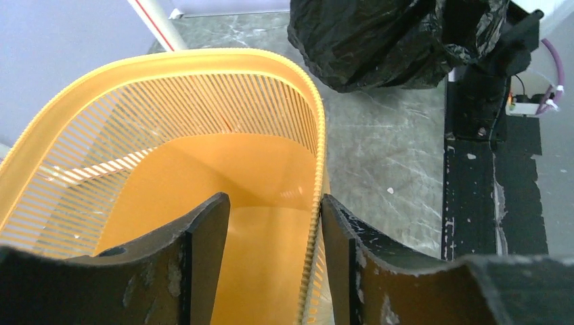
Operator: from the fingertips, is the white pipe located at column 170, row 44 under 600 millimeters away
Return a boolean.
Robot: True
